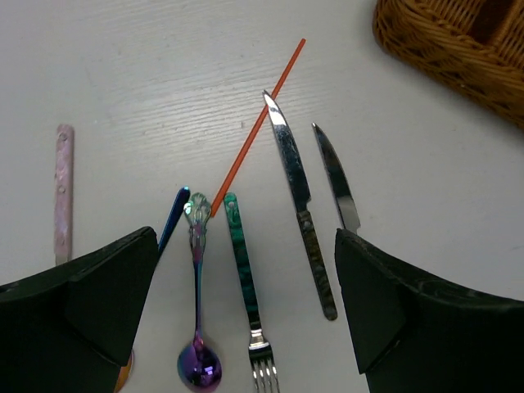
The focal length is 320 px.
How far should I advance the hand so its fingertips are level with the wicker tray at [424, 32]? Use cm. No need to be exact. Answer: About 19 cm.
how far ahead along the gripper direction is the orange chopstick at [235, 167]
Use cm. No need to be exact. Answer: About 13 cm.
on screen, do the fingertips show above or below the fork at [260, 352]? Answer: Above.
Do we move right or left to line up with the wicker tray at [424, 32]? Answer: Right.
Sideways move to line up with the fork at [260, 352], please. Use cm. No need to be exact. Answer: Right: 1 cm.
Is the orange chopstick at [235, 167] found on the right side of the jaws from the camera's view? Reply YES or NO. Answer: NO.
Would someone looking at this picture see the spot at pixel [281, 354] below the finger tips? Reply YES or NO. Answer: YES.
